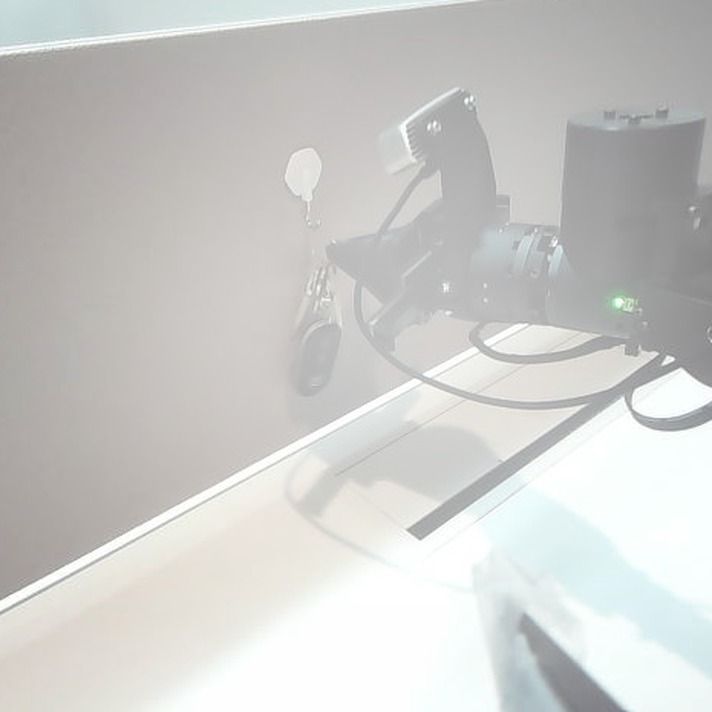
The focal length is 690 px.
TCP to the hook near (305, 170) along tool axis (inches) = 15.7
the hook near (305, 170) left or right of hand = right
